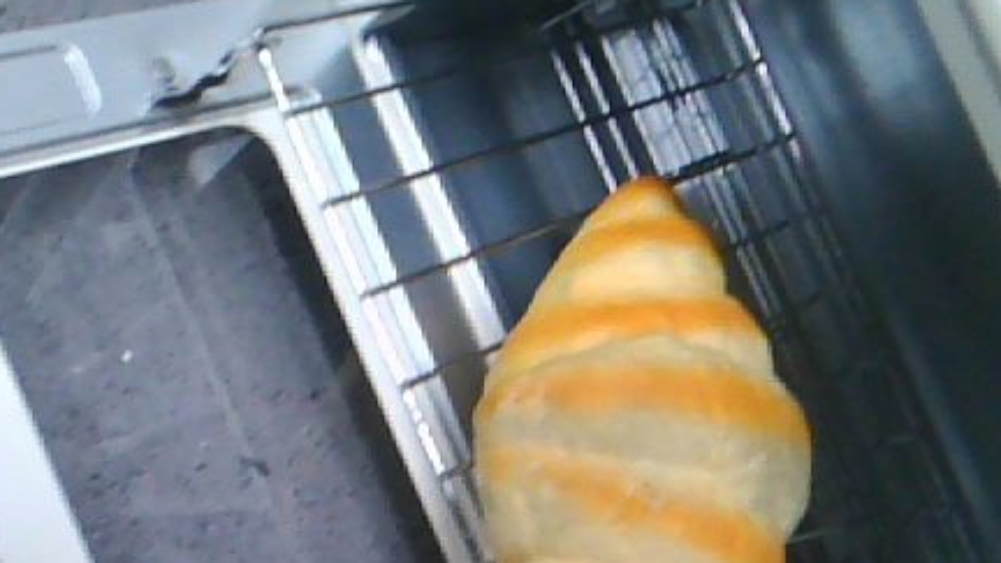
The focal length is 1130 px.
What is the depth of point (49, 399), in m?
0.296
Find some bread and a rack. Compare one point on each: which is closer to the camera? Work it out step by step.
Bread: at (643, 439), depth ≈ 23.5 cm
Rack: at (661, 84), depth ≈ 39.0 cm
Compare the depths: 23.5 < 39.0
Closer to the camera: bread
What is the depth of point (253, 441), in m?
0.323
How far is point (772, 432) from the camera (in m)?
0.244
